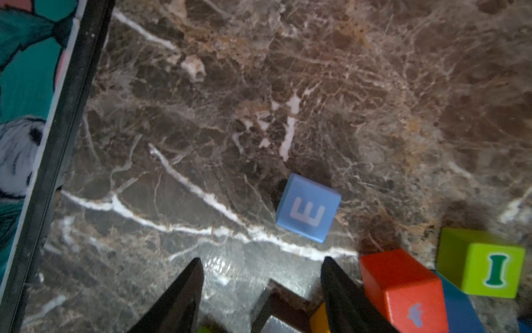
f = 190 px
- If the robot clears objects from right to left in the image, which does it pick first, the blue block @ column 309, row 202 or the cube @ column 479, row 261?
- The cube.
- With x increasing rightward, is the step dx from the image centre to the cube @ column 479, row 261 positive?
- Yes.
